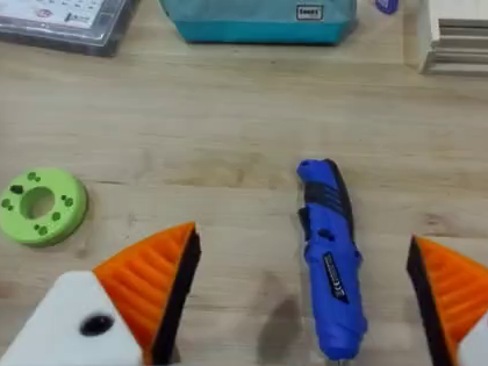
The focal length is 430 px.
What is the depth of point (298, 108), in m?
0.523
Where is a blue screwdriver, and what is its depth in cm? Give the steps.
Position in the image: (327, 220)
Edges: (318, 160), (348, 360)
Span in pixels = sqrt((348 - 318)**2 + (360 - 160)**2) = 202 px
Actual span ~ 20.2 cm
Distance = focal length * actual span / span in pixels = 430 * 20.2 / 202 = 43.0 cm
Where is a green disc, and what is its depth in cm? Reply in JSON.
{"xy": [45, 191], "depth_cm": 47.2}
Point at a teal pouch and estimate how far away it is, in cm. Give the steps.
Position in the image: (213, 21)
Edges: (173, 22), (354, 22)
Span in pixels = 354 - 173 = 181 px
Actual span ~ 23.1 cm
Distance = focal length * actual span / span in pixels = 430 * 23.1 / 181 = 54.9 cm
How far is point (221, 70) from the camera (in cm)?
54.7
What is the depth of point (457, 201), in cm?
47.3
